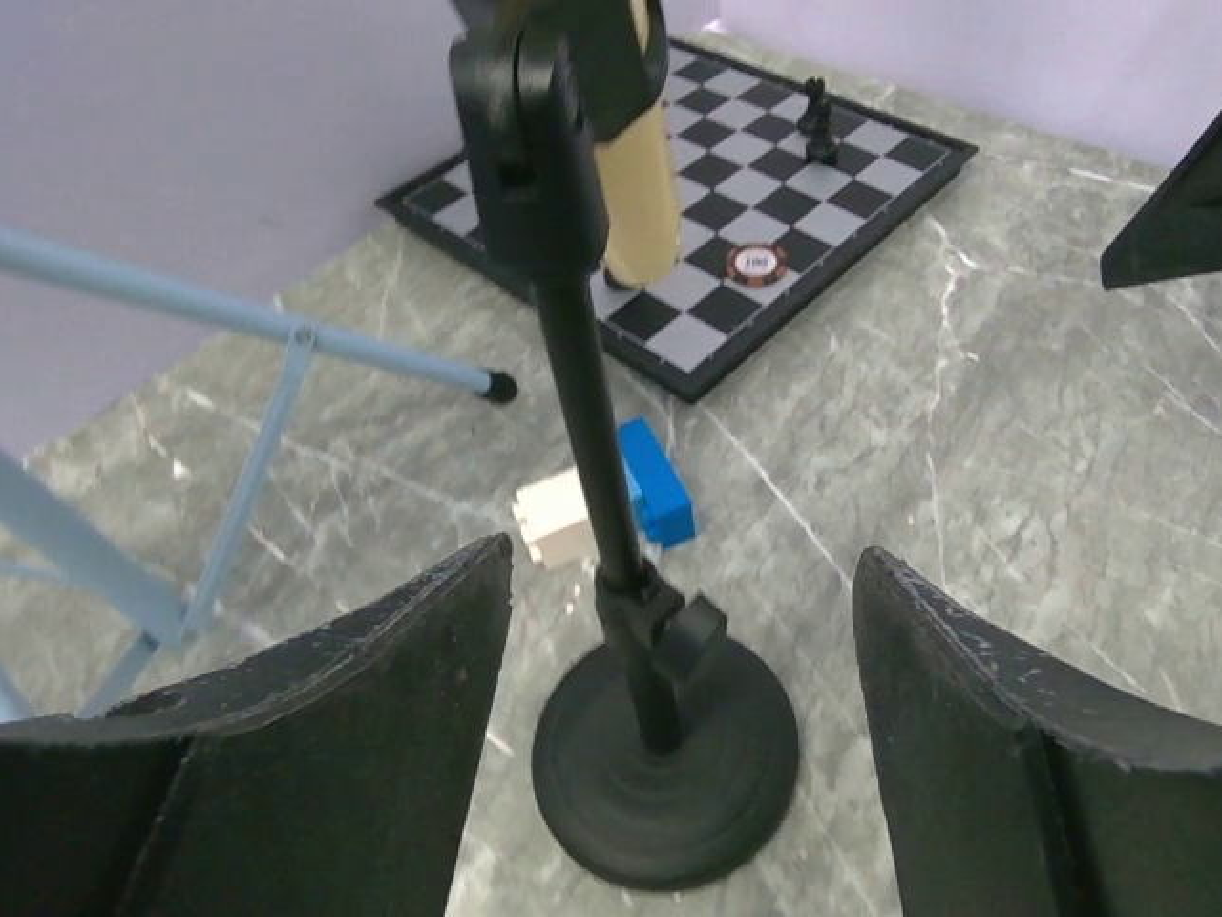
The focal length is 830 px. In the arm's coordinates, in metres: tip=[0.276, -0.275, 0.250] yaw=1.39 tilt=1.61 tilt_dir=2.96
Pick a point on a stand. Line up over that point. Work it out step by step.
Stand: at (667, 734)
Going straight down, the gripper lands at: (734, 896)
Gap right in the image ≈ -0.026 m
Gap up in the image ≈ 0.052 m
Image right, in the arm's axes = (cos(yaw), sin(yaw)) = (cos(1.39), sin(1.39)) = (0.180, 0.984)
Image up, in the arm's axes = (-sin(yaw), cos(yaw)) = (-0.984, 0.180)
Move = gap right × image right + gap up × image up = -0.026 × (0.180, 0.984) + 0.052 × (-0.984, 0.180) = (-0.056, -0.016) m
Goal = tip + move = (0.276, -0.275) + (-0.056, -0.016) = (0.220, -0.291) m
Length of the move = √((-0.056)² + (-0.016)²) = 0.058 m
Already lined up (within 0.02 m)? 0.058 ≥ 0.02, so no
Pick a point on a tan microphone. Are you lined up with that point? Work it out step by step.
Tan microphone: at (634, 157)
Going straight down, the gripper lands at: (734, 896)
Gap right in the image ≈ -0.017 m
Gap up in the image ≈ 0.131 m
Image right, in the arm's axes = (cos(yaw), sin(yaw)) = (cos(1.39), sin(1.39)) = (0.180, 0.984)
Image up, in the arm's axes = (-sin(yaw), cos(yaw)) = (-0.984, 0.180)
Move = gap right × image right + gap up × image up = -0.017 × (0.180, 0.984) + 0.131 × (-0.984, 0.180) = (-0.132, 0.007) m
Goal = tip + move = (0.276, -0.275) + (-0.132, 0.007) = (0.144, -0.268) m
Length of the move = √((-0.132)² + 0.007²) = 0.132 m
Lined up (within 0.02 m)? 0.132 ≥ 0.02, so no
